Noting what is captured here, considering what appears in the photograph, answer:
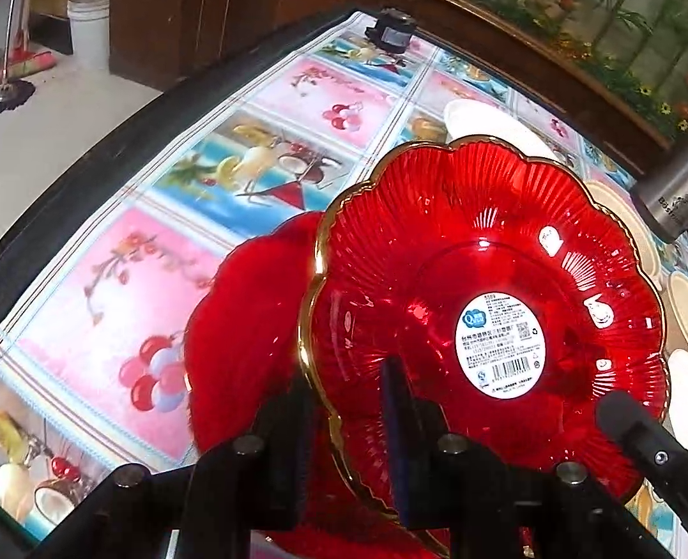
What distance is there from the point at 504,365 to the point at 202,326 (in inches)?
5.20

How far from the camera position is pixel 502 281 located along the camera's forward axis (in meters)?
0.159

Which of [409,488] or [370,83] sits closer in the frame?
[409,488]

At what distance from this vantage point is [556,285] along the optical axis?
163mm

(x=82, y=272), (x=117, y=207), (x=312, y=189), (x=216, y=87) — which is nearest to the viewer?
(x=82, y=272)

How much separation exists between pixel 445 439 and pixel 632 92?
5.062ft

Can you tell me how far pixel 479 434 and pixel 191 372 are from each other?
122 mm

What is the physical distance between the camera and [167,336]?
0.693 ft

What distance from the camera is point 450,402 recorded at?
13.5 centimetres

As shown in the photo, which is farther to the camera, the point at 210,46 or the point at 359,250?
the point at 210,46

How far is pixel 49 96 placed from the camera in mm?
1233

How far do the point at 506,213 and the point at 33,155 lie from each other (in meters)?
1.582

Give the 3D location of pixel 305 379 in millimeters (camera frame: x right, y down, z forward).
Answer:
(-11, 28, 106)

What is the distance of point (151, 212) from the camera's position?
0.824 feet

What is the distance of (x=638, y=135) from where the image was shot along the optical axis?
1068mm

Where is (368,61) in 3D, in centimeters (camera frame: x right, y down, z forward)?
(3.3, -29.3, 47.1)

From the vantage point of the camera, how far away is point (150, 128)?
29.2 centimetres
